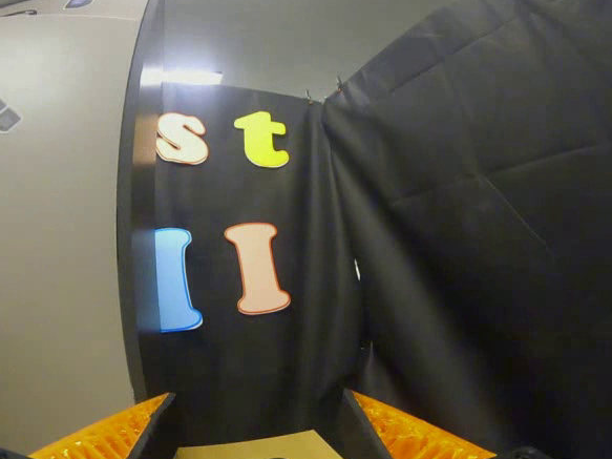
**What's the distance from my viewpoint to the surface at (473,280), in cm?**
~72.3 cm

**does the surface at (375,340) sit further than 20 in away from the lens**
yes

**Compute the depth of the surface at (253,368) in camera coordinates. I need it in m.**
~0.921 m

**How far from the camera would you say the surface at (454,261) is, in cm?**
~77.6 cm

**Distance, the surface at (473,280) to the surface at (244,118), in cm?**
~95.0 cm

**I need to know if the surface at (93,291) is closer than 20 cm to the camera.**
no

